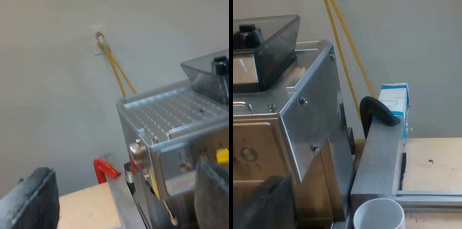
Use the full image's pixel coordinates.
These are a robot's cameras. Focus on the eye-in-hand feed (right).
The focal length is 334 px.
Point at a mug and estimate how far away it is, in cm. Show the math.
Pixel: (378, 221)
Opposite edges: (353, 220), (405, 220)
Apparent size = 405 - 353 = 52 px
Real size ~ 8.1 cm
Depth = focal length * real size / apparent size = 334 * 8.1 / 52 = 52.0 cm
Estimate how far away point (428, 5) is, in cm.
106.8
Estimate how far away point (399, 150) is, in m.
0.75
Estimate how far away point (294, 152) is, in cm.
39.8
